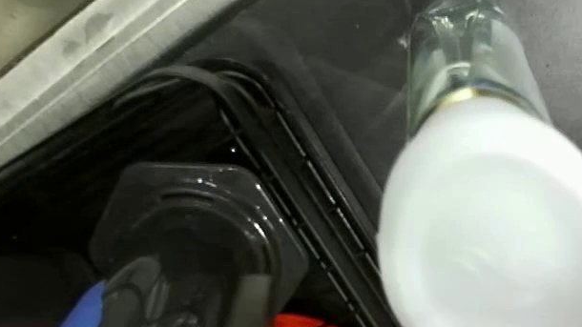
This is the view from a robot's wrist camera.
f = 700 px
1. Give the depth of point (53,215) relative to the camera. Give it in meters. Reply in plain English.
I'd estimate 0.361 m.
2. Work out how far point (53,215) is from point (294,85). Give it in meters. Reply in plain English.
roughly 0.138 m
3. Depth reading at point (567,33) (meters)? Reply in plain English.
Looks like 0.324 m.
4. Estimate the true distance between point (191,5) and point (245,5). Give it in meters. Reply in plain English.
About 0.026 m.
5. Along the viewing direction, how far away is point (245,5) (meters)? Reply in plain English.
Depth: 0.346 m.
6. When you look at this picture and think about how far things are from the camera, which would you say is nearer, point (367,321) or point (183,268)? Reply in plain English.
It looks like point (183,268) is nearer.
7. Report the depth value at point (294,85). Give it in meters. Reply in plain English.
0.355 m from the camera.
